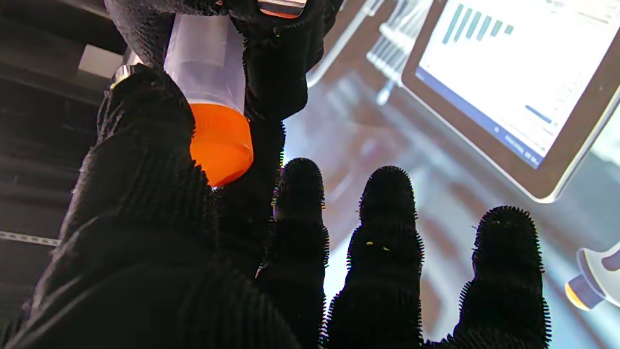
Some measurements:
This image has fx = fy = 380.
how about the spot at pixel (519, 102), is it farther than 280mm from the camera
Yes.

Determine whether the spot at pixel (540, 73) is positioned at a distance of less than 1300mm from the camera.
Yes.

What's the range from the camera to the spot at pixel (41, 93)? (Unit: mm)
Approximately 3241mm.

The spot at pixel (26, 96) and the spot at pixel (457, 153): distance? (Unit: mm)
Approximately 3818mm.

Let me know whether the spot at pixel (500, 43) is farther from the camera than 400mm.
Yes.

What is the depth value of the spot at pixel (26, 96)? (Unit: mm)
Approximately 3194mm.

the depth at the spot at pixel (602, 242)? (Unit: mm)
Approximately 534mm.

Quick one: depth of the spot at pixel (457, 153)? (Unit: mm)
Approximately 715mm.

